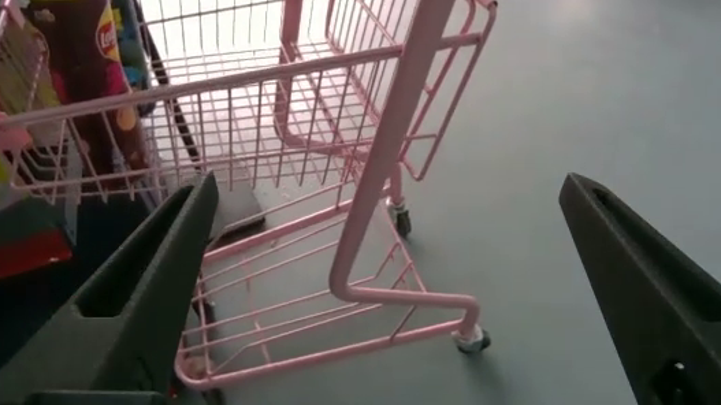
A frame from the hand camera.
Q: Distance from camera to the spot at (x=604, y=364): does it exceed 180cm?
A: no
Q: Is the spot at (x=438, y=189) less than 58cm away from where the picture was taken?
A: no
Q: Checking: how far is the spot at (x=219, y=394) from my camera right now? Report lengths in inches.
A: The camera is 35.2in from the spot at (x=219, y=394).
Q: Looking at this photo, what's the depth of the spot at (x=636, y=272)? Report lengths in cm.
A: 8.7cm.
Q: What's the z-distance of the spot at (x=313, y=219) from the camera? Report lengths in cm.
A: 104.8cm or so.
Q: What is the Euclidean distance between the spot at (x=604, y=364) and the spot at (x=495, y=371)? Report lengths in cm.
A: ~23.9cm
